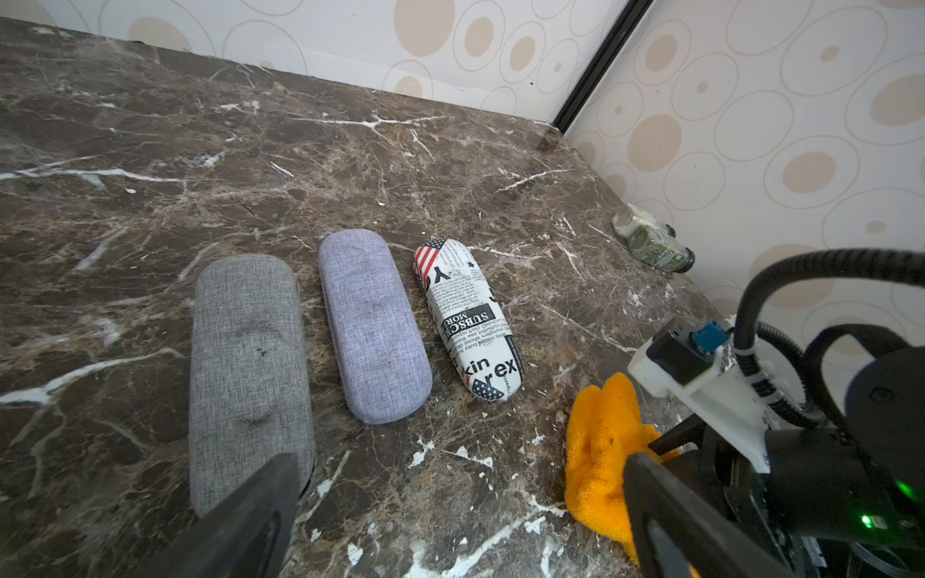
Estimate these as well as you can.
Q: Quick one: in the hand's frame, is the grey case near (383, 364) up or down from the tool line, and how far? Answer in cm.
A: 5.9cm down
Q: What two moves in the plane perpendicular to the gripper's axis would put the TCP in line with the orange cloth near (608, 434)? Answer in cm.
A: 12.1cm to the right / 12.8cm down
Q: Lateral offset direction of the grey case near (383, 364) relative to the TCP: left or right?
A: left
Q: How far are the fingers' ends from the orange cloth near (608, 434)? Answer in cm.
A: 21.3cm
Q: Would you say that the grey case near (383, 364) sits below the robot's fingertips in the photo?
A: no
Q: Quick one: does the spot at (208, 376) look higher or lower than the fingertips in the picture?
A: higher
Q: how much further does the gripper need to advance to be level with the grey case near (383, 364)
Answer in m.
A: 0.118m
